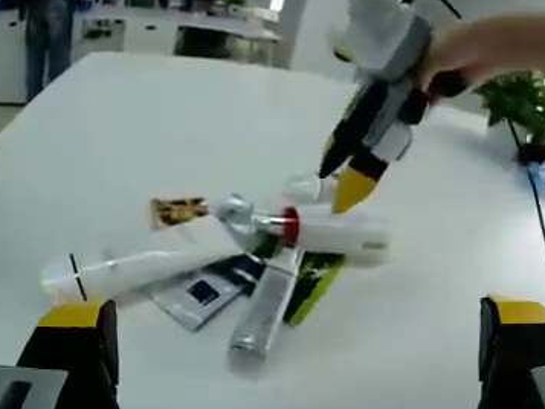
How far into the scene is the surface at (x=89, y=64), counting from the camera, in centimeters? 74.7 centimeters.
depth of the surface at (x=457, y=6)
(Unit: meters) 2.159 meters.
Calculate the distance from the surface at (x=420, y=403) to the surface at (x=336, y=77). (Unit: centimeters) 298.6 centimeters.
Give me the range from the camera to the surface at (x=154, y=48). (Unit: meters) 1.990 meters.
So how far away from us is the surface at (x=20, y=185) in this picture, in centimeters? 30.8 centimeters.
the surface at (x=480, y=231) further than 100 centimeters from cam No.
